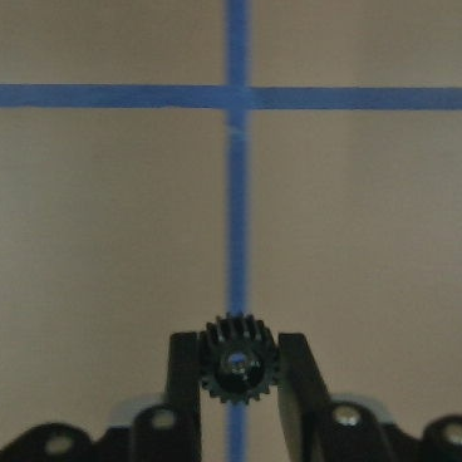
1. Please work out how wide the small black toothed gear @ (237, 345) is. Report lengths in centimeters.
1.9
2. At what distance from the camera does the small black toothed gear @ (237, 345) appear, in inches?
5.7
